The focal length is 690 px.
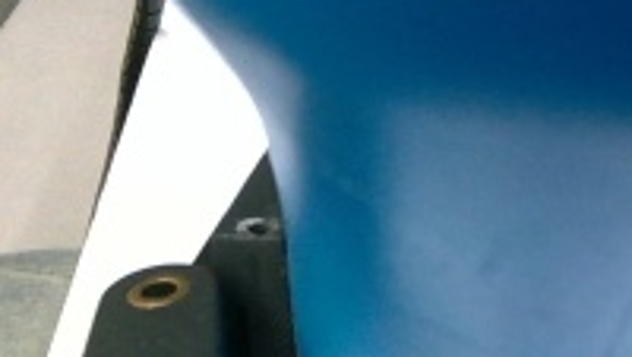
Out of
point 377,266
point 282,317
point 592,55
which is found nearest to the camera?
point 592,55

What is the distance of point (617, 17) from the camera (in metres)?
0.037

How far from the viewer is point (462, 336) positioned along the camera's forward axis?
61mm

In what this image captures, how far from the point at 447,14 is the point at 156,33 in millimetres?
309

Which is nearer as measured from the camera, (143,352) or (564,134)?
(564,134)

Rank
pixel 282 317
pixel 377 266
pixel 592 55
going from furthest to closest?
pixel 282 317
pixel 377 266
pixel 592 55

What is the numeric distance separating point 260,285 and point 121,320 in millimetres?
17

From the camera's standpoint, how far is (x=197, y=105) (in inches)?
11.54

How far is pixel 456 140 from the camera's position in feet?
0.153

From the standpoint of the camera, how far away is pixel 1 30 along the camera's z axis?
1.487 m

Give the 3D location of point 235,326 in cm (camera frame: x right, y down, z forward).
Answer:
(-0.8, 1.6, 8.1)

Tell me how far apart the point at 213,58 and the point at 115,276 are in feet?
0.375

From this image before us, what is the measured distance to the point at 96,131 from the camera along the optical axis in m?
1.277

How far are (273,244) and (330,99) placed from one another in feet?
0.129

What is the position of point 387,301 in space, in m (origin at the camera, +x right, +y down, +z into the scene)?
(0.007, 0.011, 0.062)

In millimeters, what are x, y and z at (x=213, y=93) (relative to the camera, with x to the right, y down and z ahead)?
(-41, -36, 297)

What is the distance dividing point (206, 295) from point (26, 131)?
130.5 cm

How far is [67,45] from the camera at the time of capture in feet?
4.720

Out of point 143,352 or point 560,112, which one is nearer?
point 560,112

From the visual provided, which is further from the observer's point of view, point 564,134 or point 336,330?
point 336,330

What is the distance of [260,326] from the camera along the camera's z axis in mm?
84

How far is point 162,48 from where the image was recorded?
0.320 meters
